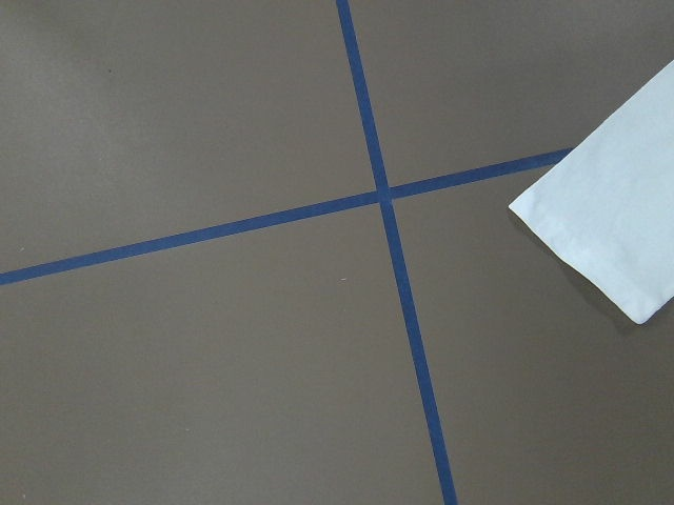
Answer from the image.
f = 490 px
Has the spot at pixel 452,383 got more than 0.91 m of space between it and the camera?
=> No
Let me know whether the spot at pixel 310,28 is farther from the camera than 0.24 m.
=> Yes
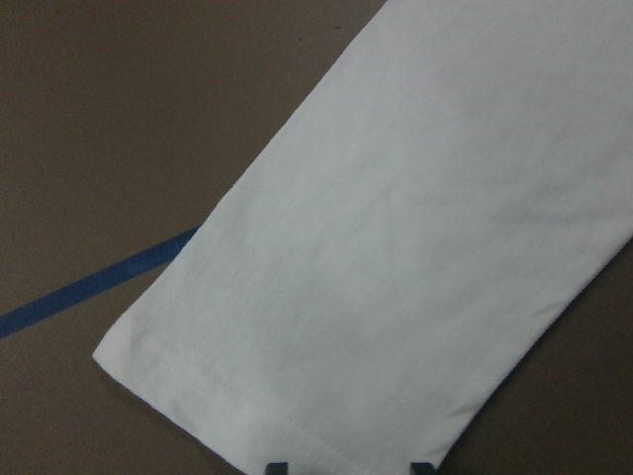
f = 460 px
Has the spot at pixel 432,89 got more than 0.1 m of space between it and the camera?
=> Yes
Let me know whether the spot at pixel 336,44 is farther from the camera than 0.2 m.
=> Yes
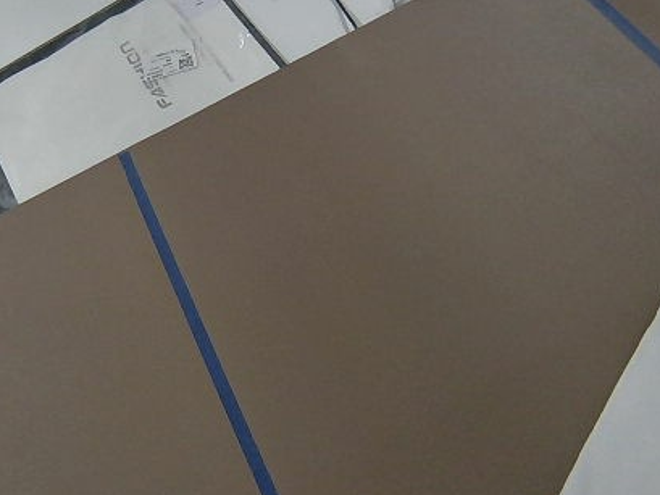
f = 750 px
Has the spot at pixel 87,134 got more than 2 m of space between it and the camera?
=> No
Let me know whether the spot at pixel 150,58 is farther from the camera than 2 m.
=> No
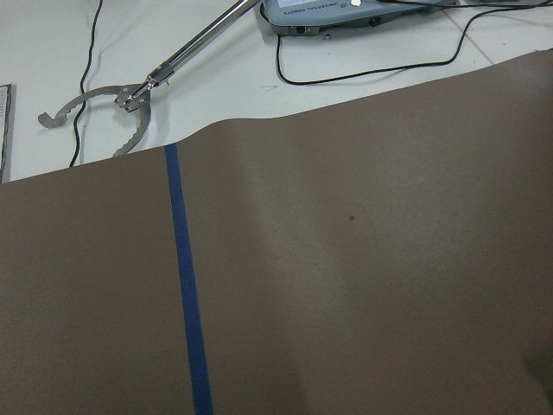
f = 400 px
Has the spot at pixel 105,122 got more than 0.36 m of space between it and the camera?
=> Yes
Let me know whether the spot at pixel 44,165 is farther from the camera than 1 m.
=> No
